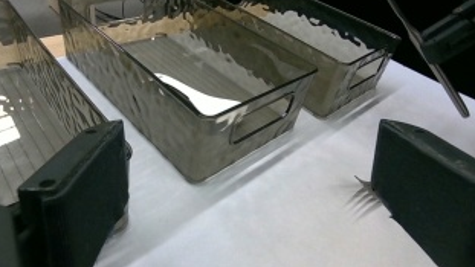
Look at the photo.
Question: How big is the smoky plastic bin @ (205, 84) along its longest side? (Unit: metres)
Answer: 0.270

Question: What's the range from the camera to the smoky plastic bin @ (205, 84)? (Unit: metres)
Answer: 0.408

